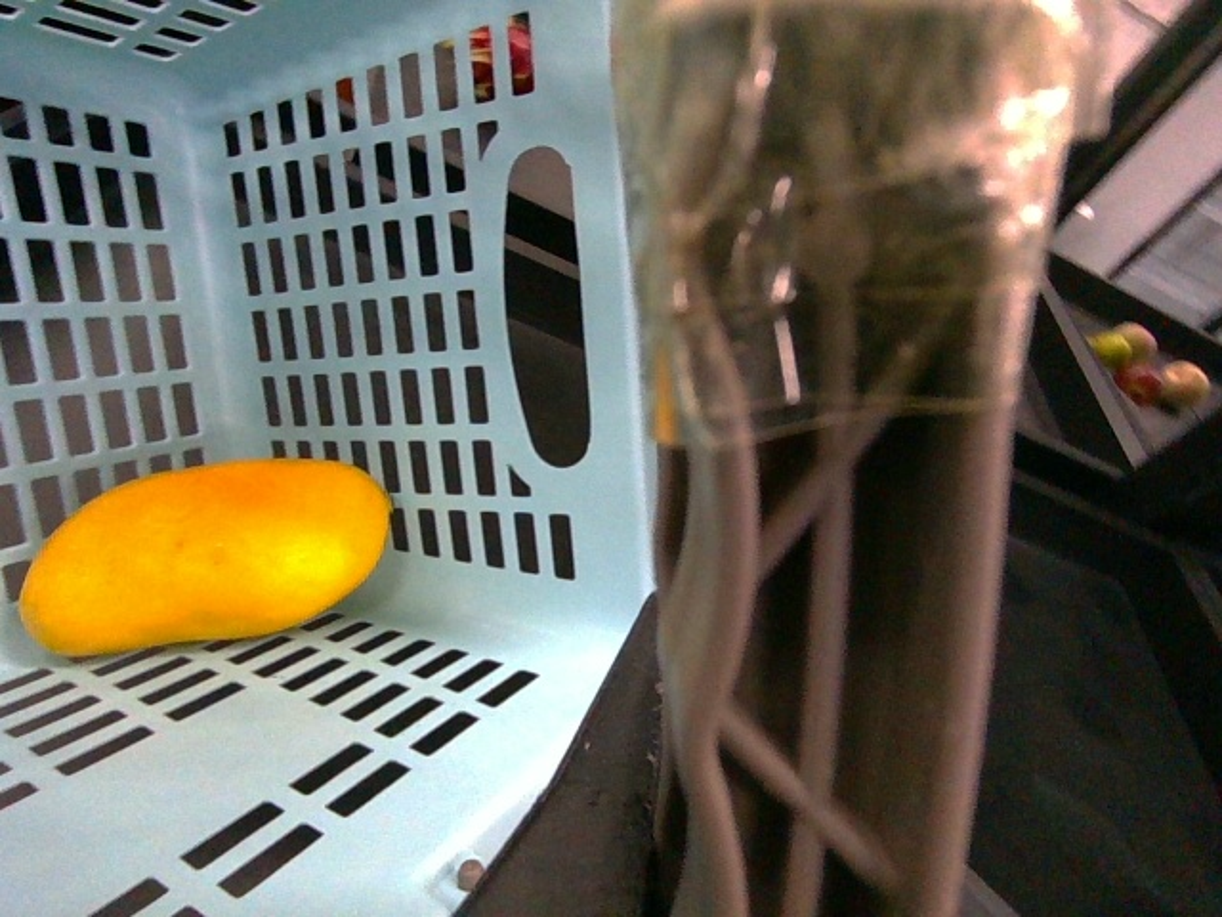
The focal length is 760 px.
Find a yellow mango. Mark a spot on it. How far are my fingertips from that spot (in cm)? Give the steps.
Where the fingertips would meet: pixel (687, 606), depth ≈ 10.2 cm
Yellow mango: pixel (201, 554), depth ≈ 26.2 cm
Ahead = object depth − fingertip depth = 26.2 − 10.2 = 16.0 cm
Right of the fingertips ≈ -15.2 cm
Down from the fingertips ≈ 1.2 cm
Total distance = √(ahead² + right² + down²) = √(16.0² + (-15.2)² + 1.2²) = 22.1 cm
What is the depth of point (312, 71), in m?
0.285
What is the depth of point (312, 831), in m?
0.195
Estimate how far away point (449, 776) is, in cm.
21.8
